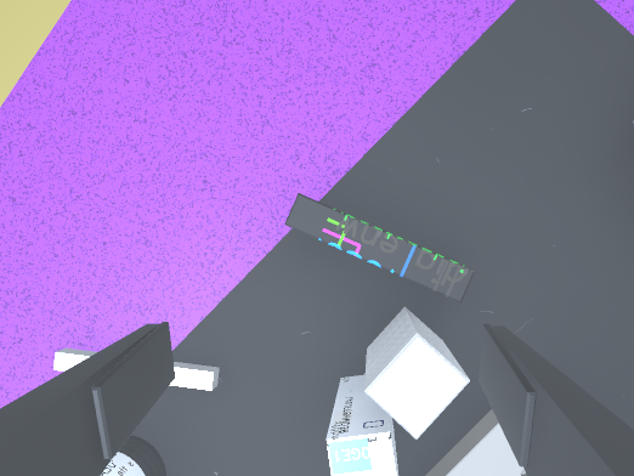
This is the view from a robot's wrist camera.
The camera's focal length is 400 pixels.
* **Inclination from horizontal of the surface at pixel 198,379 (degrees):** 0°
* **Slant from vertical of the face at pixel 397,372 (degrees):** 90°
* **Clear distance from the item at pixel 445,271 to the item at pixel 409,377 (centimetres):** 1.4 cm
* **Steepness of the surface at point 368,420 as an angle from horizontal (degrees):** 90°
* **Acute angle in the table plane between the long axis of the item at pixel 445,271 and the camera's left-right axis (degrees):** 24°
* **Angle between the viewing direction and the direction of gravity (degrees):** 8°
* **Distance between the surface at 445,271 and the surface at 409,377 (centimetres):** 5.2 cm
